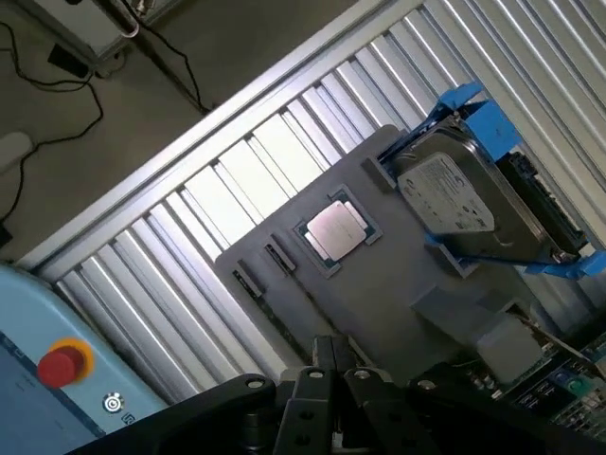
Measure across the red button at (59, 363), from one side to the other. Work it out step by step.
True span ≈ 2.8 cm
Edges: (53, 351), (69, 383)
Span in pixels = √((69 - 53)² + (383 - 351)²) = 36 px
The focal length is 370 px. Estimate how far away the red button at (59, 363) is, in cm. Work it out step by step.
Distance from the camera = focal length · true span / span in pixels = 370 · 2.8 / 36 = 28.8 cm
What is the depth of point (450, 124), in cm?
20.0
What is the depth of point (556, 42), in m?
0.350
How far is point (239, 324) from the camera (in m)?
0.345
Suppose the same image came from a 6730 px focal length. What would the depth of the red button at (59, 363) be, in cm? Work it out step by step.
Distance from the camera = focal length · true span / span in pixels = 6730 · 2.8 / 36 = 523.4 cm
